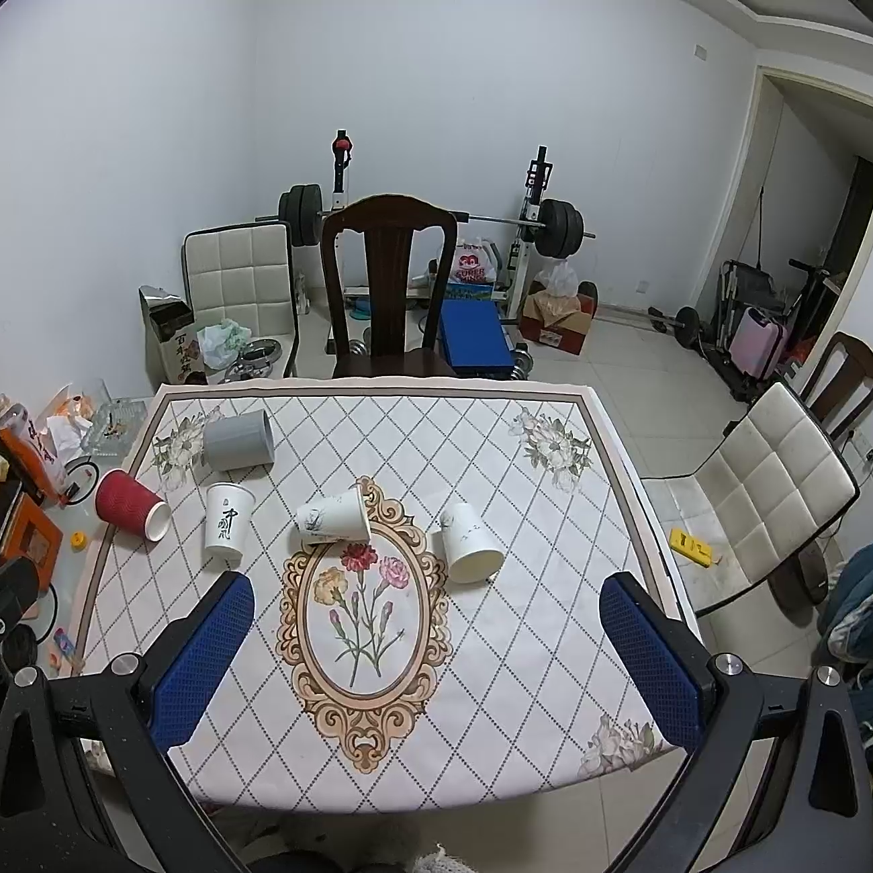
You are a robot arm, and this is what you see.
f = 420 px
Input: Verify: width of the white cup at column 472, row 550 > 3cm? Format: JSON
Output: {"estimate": true}
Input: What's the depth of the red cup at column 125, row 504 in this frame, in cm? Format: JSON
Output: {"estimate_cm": 47.5}
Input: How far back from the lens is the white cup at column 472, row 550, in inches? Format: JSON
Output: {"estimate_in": 19.1}
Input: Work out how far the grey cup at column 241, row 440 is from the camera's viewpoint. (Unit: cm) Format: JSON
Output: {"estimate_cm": 57.1}
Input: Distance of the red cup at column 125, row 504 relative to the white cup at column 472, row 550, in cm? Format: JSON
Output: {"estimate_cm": 48.6}
